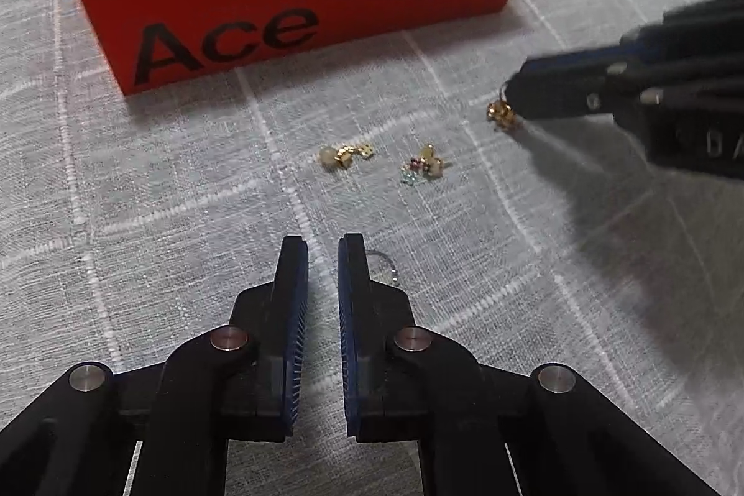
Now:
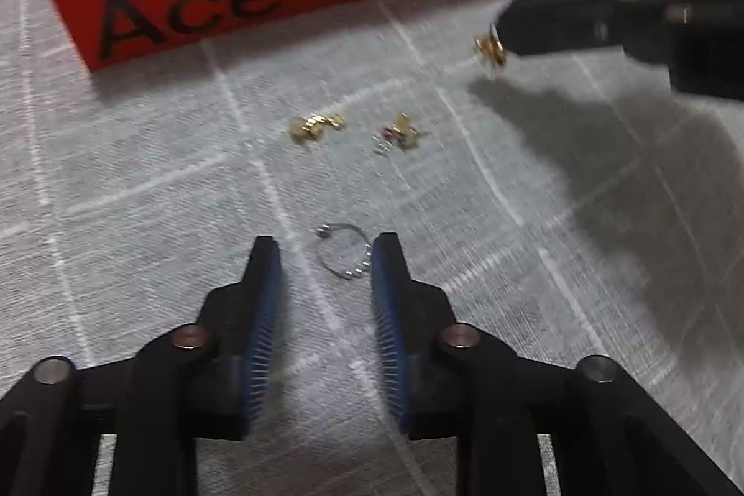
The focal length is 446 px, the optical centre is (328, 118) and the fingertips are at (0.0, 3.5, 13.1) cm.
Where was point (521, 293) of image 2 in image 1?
[537, 318]
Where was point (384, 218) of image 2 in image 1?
[409, 245]
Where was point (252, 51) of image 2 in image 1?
[285, 80]
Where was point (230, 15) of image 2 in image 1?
[264, 45]
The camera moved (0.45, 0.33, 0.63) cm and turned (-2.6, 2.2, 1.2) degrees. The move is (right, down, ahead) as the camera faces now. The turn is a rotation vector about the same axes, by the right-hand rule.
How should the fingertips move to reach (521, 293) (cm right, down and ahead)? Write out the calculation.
Match in image 1: (537, 318)
Lens distortion: too large to triangulate
Estimated depth ≈ 12.7 cm
Right of the camera ≈ 6.2 cm
Down from the camera ≈ 5.7 cm
From the fingertips = (right, down, depth) − fingertips = (6.2, 5.7, 12.7) − (0.0, 3.5, 13.1) = (6.2, 2.2, -0.4) cm
Between the fingers? no
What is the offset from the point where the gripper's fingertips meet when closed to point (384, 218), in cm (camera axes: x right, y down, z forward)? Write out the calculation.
Match in image 1: (409, 245)
Lens distortion: small
Without the rotation = (409, 245) rotated by (2.6, -2.2, -1.2) degrees = (393, 221)
Disparity in x = 393 − 384 = 9 px, too small to triangulate
Estimated depth ≈ 13.7 cm
Right of the camera = (x − centre x) × depth ÷ focal length = (384 − 328) × 13.7 ÷ 446 = 1.7 cm
Down from the camera = (y − centre y) × depth ÷ focal length = (218 − 118) × 13.7 ÷ 446 = 3.1 cm
From the fingertips = (right, down, depth) − fingertips = (1.7, 3.1, 13.7) − (0.0, 3.5, 13.1) = (1.7, -0.4, 0.6) cm
Between the fingers? maybe
